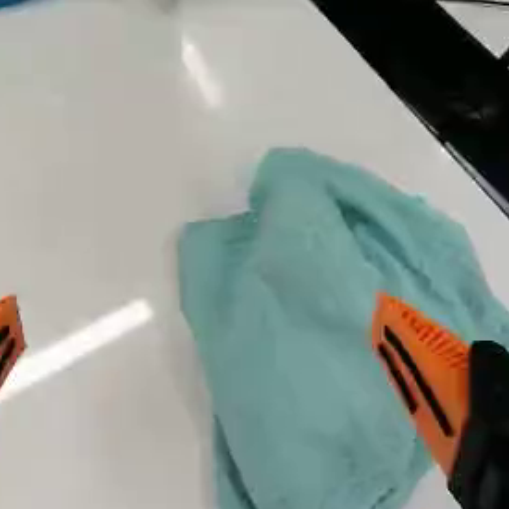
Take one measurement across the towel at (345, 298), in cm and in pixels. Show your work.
True span ≈ 20.0 cm
Edge pixels: (214, 467), (423, 200)
Span in pixels = √((423 - 214)² + (467 - 200)²) = 339 px
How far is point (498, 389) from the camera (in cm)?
10.5
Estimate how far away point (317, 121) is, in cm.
33.8
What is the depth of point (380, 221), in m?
0.26
